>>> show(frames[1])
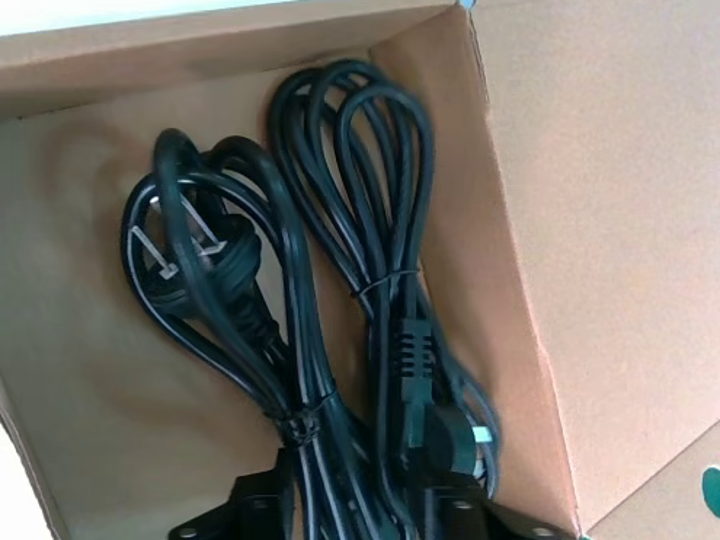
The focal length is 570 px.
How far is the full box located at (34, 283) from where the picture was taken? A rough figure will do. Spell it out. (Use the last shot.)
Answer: Seventeen centimetres
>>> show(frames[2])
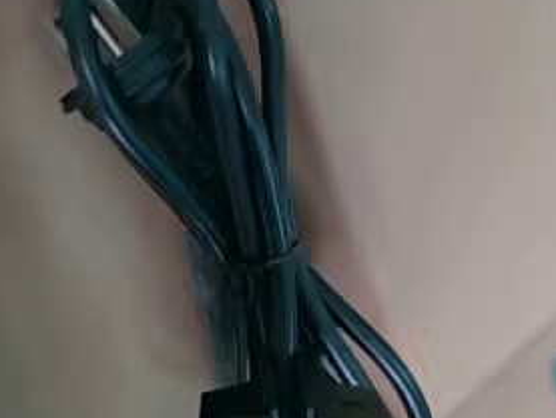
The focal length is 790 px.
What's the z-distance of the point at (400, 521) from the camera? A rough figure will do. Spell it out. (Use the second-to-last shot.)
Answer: Eighteen centimetres
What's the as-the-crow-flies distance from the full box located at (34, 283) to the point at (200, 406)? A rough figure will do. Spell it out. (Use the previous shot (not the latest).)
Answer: Seven centimetres
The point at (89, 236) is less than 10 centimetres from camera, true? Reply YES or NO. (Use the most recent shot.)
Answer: NO
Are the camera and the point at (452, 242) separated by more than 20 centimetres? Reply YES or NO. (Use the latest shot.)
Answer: YES
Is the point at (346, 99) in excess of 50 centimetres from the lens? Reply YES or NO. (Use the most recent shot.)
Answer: NO
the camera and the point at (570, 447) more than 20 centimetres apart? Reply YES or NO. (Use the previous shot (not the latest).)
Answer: YES
